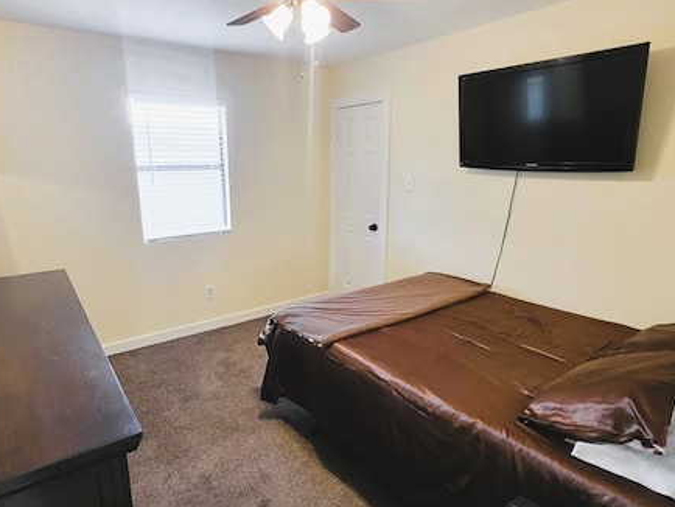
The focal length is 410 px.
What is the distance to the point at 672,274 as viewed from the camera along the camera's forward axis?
7.58 feet

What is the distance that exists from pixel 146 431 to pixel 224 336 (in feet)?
4.22

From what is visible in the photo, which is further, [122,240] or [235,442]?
[122,240]

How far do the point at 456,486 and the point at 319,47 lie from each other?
123 inches

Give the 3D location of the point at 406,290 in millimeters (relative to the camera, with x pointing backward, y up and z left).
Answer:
(-2923, -257, -463)

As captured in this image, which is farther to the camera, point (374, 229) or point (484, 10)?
point (374, 229)

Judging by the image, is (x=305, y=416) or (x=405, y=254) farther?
(x=405, y=254)

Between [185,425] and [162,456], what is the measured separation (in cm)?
26

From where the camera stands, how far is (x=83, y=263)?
9.59 feet

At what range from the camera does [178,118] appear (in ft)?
10.6

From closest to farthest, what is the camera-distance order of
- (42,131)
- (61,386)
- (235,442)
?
(61,386) < (235,442) < (42,131)

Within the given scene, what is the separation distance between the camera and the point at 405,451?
5.65ft

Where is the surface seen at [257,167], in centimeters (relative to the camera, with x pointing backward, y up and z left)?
(-370, 78, 74)

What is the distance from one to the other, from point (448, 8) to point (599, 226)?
1549 millimetres

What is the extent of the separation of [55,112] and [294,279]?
246 centimetres

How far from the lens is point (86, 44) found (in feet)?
8.89

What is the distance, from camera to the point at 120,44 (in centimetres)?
284

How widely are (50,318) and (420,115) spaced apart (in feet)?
9.38

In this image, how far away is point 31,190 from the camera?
2.65m

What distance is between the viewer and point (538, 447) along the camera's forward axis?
141cm

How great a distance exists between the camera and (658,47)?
2.24m

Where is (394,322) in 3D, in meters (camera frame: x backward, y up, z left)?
(-2.35, -0.39, -0.30)

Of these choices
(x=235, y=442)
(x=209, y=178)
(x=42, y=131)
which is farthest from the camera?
(x=209, y=178)
